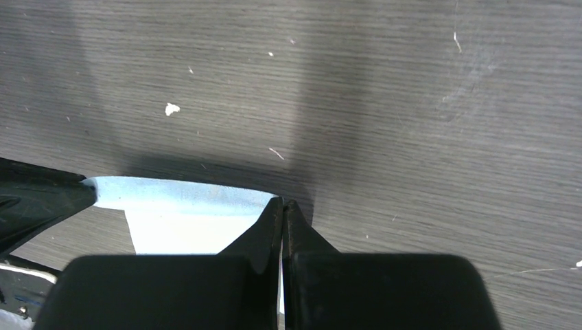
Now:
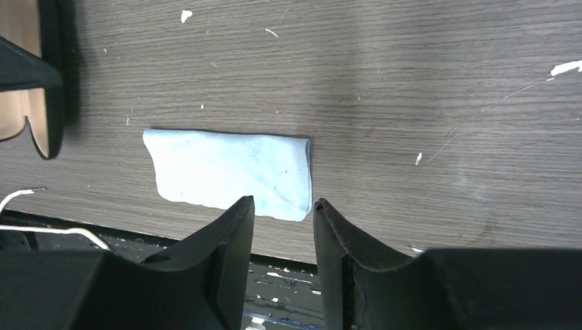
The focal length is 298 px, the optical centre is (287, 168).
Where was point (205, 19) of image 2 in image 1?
[196, 119]
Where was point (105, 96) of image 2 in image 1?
[69, 163]
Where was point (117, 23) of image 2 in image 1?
[82, 94]
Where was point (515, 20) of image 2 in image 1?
[554, 211]
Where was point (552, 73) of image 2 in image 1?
[577, 264]
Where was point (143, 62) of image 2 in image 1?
[116, 143]
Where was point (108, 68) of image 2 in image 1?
[72, 137]
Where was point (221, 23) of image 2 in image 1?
[215, 128]
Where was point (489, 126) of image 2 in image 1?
[498, 290]
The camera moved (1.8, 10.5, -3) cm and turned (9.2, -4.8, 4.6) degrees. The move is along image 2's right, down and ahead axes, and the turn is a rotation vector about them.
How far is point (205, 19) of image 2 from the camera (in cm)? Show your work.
Match in image 1: (196, 119)
Lens distortion: small
Corrected for the turn = (196, 119) rotated by (-9.2, 4.8, -4.6) degrees = (222, 174)
Shift in y = 174 - 19 = 155 px
Pixels from centre = 174 - 168 = 6 px
Depth = (focal length * move down - pixels from centre * move ahead) / shift = (298 * 10.5 - 6 * (-3)) / 155 = (3129 - (-18)) / 155 = 3147 / 155 = 20.3 cm
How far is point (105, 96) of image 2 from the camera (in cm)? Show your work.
Match in image 1: (69, 163)
Lens distortion: small
Corrected for the turn = (69, 163) rotated by (-9.2, 4.8, -4.6) degrees = (105, 226)
Shift in y = 226 - 96 = 130 px
Pixels from centre = 226 - 168 = 58 px
Depth = (focal length * move down - pixels from centre * move ahead) / shift = (298 * 10.5 - 58 * (-3)) / 130 = (3129 - (-174)) / 130 = 3303 / 130 = 25.4 cm
